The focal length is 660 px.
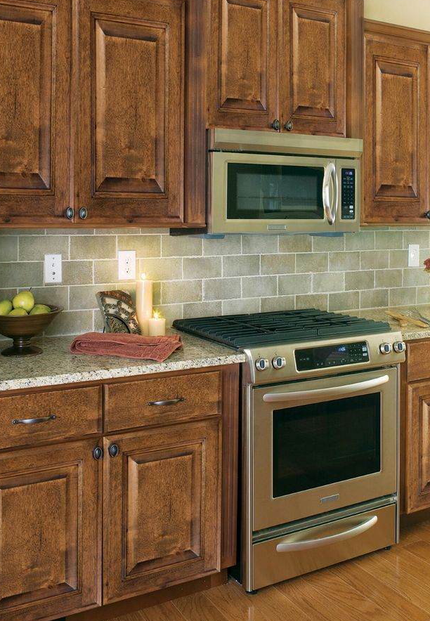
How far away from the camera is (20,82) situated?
89.2 inches

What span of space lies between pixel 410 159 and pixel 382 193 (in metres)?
0.24

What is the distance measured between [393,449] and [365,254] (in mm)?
1164

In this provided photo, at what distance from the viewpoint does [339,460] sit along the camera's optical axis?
2.72 meters

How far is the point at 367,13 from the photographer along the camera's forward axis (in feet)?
11.3

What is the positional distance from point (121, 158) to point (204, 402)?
0.96m

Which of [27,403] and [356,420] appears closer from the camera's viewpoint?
[27,403]

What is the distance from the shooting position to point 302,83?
283 centimetres

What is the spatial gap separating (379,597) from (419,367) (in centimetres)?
100

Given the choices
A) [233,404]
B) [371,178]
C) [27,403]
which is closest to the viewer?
[27,403]

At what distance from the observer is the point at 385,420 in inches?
111

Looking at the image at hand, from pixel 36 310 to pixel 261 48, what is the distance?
140 cm

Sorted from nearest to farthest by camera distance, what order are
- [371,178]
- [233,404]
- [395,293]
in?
[233,404] < [371,178] < [395,293]

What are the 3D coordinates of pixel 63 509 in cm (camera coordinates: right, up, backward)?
(-50, -66, -220)

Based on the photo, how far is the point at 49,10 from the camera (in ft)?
7.52

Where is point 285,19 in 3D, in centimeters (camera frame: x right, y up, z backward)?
(30, 122, -276)

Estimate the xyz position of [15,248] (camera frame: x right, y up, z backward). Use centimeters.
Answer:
(-80, 25, -265)

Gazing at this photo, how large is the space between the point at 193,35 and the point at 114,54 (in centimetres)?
35

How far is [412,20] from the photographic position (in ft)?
11.9

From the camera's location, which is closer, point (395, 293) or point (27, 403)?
point (27, 403)

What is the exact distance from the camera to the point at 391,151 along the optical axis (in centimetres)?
317

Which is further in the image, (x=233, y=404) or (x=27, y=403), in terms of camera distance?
(x=233, y=404)

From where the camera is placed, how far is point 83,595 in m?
2.26
